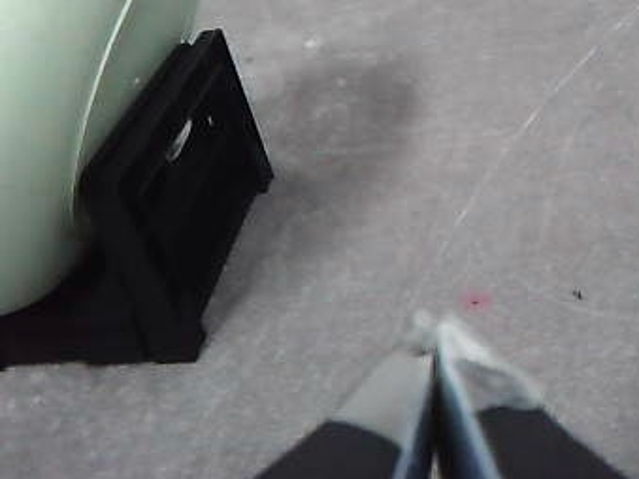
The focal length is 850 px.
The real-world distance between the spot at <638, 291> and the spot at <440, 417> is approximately 7.9 inches.
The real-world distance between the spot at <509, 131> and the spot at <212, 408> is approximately 7.3 inches.
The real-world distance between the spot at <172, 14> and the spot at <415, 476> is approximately 9.8 inches.
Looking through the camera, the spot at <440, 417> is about 4.5 inches away.
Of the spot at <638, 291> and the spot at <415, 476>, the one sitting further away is the spot at <638, 291>.
